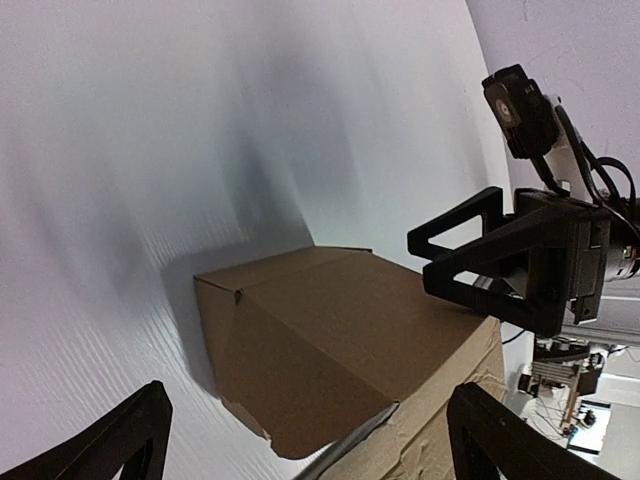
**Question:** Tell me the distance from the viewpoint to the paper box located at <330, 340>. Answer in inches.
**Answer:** 6.0

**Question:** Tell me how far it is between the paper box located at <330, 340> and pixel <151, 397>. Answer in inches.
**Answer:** 3.5

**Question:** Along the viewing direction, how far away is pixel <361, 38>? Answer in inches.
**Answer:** 12.7

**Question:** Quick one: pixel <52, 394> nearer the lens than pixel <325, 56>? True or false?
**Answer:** True.

